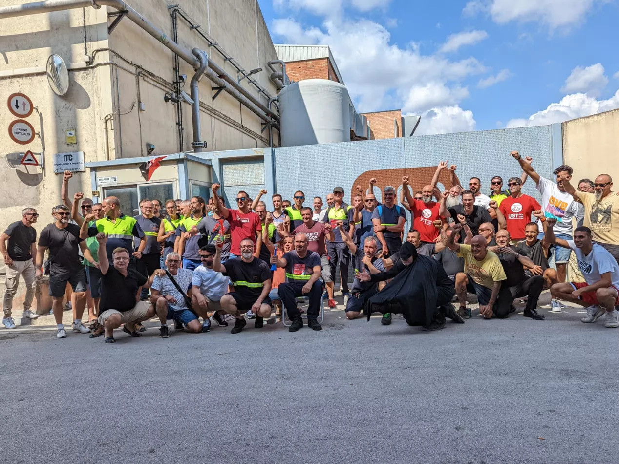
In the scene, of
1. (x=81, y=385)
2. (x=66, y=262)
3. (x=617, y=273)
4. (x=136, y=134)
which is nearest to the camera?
(x=81, y=385)

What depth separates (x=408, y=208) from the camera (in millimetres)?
7536

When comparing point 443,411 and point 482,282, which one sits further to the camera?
point 482,282

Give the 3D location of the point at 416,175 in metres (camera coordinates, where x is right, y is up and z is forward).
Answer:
(2.47, 1.30, 10.27)

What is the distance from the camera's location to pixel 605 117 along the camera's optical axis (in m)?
8.87

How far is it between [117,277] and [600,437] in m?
5.40

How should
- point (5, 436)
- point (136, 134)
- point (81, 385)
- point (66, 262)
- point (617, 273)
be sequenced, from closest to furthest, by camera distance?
point (5, 436), point (81, 385), point (617, 273), point (66, 262), point (136, 134)

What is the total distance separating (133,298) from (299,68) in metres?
20.1

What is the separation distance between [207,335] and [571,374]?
4.19 meters

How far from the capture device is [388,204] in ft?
24.3

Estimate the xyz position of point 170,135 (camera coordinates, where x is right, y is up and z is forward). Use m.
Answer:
(-4.03, 2.81, 12.97)

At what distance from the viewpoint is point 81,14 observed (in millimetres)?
10572

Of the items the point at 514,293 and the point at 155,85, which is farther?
the point at 155,85

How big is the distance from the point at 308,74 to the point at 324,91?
29.2 feet

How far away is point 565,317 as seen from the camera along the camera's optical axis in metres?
6.01

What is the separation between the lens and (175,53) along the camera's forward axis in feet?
43.0

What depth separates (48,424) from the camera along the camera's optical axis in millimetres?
3226

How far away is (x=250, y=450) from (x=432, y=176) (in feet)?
28.0

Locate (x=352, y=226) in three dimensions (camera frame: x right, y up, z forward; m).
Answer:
(0.74, 0.09, 7.78)

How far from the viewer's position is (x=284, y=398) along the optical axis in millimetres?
3504

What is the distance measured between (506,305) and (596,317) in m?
1.04

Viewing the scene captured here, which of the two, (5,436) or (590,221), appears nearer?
(5,436)

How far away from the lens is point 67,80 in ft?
34.2
